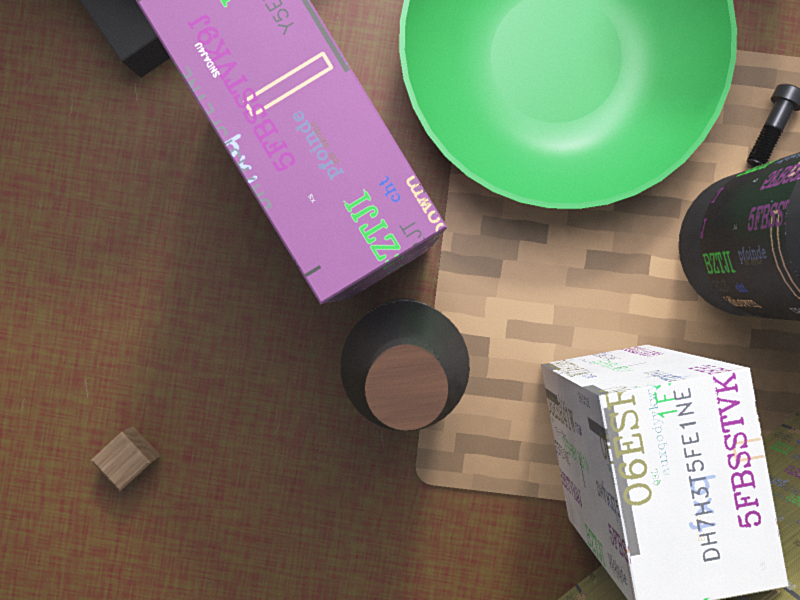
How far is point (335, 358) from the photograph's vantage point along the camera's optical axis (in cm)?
56.4

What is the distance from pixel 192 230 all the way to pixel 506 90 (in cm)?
21.0

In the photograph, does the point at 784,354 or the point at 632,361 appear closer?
the point at 632,361

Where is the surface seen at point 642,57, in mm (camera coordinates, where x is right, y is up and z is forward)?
(147, 147, 554)

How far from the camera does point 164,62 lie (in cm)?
56.1

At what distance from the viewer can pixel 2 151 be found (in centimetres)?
56.2

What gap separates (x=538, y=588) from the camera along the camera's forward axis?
0.566 m

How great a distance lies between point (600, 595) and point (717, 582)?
139 millimetres

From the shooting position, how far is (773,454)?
0.533 meters

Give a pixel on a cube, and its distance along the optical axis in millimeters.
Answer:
(125, 458), 539 millimeters

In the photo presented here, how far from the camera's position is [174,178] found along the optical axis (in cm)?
56.2

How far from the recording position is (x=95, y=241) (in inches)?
22.15

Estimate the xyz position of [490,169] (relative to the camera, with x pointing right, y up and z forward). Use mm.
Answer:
(53, 76, 532)

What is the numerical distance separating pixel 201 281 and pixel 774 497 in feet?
1.149

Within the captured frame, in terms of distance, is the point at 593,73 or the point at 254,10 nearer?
the point at 254,10

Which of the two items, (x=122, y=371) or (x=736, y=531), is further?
(x=122, y=371)

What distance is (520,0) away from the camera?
1.818ft

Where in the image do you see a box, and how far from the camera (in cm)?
(666, 472), 39.7 cm

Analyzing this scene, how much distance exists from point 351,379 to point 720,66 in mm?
289
